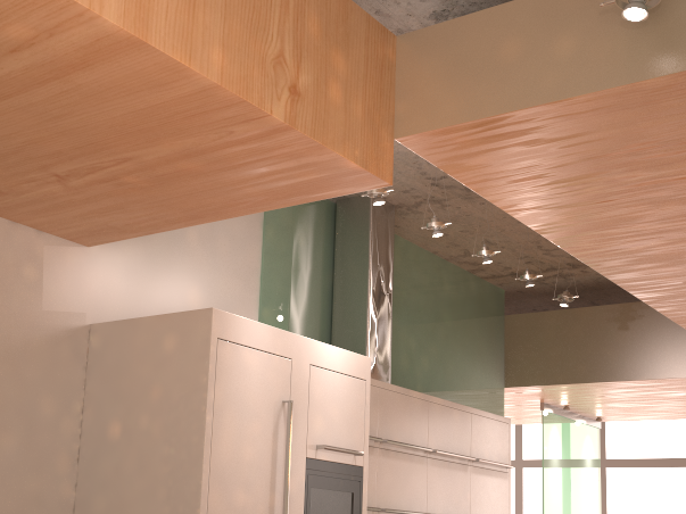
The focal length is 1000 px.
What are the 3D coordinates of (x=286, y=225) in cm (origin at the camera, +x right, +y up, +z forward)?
(-32, 18, 569)

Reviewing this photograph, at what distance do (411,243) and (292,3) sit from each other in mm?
3780

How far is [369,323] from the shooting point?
5.74 m

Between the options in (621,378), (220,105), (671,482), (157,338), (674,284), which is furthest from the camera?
(671,482)

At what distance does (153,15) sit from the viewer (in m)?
2.65

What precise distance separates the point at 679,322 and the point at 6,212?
4.11 metres

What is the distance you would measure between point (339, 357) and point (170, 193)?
4.46 feet

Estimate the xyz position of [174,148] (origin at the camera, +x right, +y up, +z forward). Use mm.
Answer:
(-554, 356, 3300)

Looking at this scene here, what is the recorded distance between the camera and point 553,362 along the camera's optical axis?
7.65 metres

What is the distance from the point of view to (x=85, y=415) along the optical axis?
4256 mm

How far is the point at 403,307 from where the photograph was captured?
6671 millimetres

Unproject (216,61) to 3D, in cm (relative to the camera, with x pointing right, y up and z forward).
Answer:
(-36, 55, 284)

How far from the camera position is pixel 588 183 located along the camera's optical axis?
4.01m

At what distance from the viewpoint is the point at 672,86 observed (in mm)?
3200

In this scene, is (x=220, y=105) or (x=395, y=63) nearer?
(x=220, y=105)

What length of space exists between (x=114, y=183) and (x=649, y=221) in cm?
228

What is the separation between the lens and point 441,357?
703cm

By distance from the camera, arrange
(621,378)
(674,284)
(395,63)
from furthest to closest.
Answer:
(621,378) → (674,284) → (395,63)

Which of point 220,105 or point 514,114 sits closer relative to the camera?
point 220,105

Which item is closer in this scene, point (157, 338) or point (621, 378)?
point (157, 338)

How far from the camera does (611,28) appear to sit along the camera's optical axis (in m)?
3.27

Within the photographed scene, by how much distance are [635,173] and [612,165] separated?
0.42ft

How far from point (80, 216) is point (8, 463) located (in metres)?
1.04
